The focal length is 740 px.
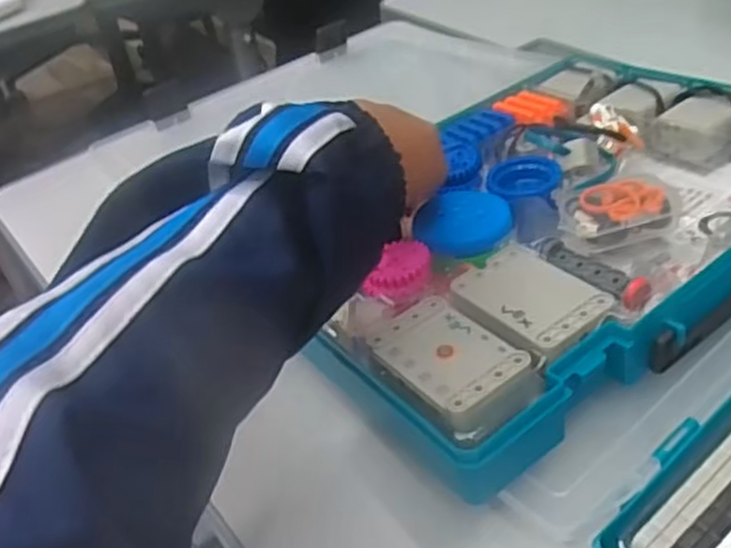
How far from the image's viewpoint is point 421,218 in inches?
18.31

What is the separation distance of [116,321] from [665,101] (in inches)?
17.74

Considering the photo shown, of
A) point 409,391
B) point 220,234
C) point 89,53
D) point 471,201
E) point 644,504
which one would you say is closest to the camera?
point 220,234

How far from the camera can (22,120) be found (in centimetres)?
231.2

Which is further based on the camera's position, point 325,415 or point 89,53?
point 89,53

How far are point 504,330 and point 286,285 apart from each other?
5.30 inches

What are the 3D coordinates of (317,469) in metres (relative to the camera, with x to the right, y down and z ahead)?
(-0.026, 0.106, 0.398)

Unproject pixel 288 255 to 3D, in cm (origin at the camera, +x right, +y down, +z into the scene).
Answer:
(-2.9, -0.7, 28.1)

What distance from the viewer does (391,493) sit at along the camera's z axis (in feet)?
1.255

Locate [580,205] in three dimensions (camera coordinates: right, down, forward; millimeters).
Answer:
(131, -42, 451)

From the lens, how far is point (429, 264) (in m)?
0.426

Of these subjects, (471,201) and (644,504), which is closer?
(644,504)

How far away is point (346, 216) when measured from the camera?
30.3 centimetres

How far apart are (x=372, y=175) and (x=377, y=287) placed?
11.0 centimetres

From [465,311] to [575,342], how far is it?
0.060 m

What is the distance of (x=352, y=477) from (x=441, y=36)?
1.771 ft

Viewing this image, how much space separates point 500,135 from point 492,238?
13.0cm

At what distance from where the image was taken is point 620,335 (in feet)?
1.161

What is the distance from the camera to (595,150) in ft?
1.614

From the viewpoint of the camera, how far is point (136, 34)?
1.799m

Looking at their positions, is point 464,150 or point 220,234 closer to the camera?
point 220,234

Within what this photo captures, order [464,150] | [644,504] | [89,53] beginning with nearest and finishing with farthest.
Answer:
[644,504] < [464,150] < [89,53]

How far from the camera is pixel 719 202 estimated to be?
477mm
